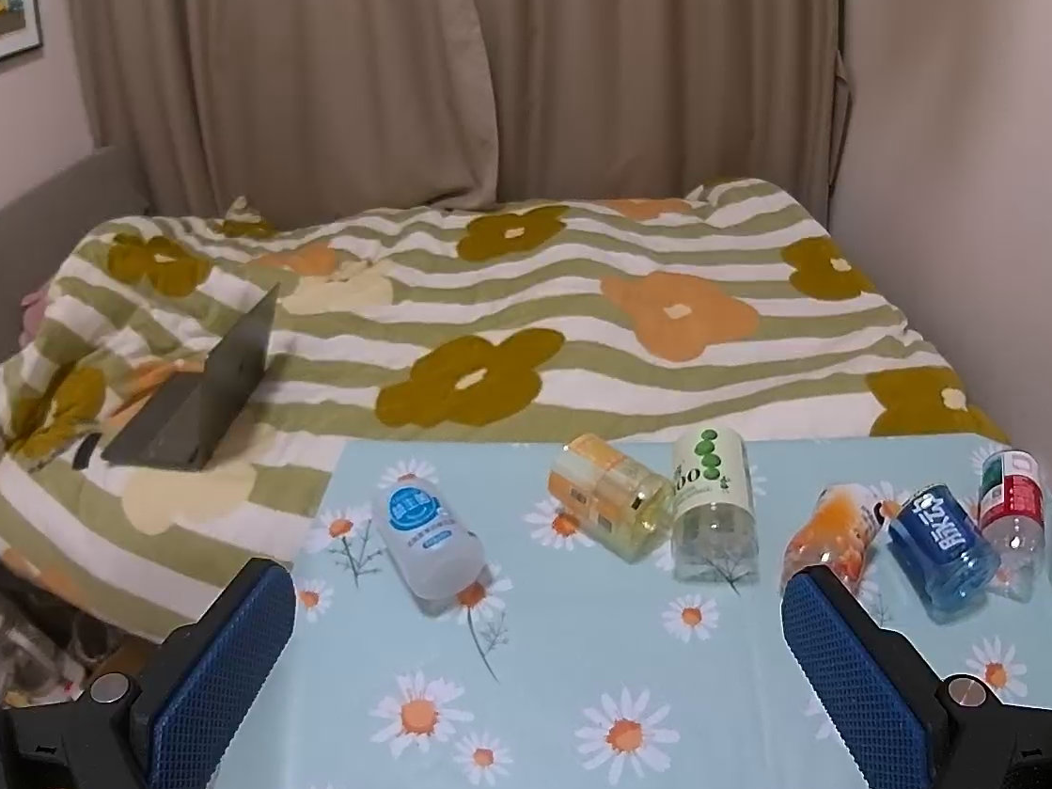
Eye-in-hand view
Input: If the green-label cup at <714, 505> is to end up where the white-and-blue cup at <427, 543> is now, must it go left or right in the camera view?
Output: left
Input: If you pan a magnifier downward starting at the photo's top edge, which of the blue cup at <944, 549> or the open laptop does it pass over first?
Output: the open laptop
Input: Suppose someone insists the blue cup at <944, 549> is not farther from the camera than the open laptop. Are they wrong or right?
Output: right
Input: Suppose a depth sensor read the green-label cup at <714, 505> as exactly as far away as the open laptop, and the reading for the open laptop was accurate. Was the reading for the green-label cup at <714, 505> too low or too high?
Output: too high
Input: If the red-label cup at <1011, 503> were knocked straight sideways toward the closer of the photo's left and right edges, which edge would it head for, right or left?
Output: right
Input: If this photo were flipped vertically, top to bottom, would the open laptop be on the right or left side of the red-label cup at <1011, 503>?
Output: left
